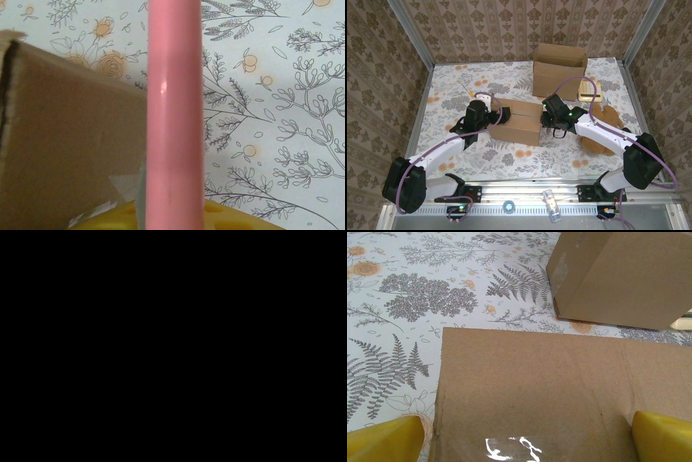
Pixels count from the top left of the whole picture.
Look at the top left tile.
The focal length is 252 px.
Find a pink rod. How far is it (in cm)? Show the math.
Pixel: (175, 89)
Endpoints: (147, 115), (202, 115)
Size in pixels = 202 − 147 = 55 px
Physical size ≈ 1.2 cm
Distance from the camera = focal length × physical size ÷ size in pixels = 252 × 1.2 ÷ 55 = 5.5 cm
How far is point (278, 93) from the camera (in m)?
0.189
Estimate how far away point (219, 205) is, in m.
0.083
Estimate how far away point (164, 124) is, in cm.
5.4
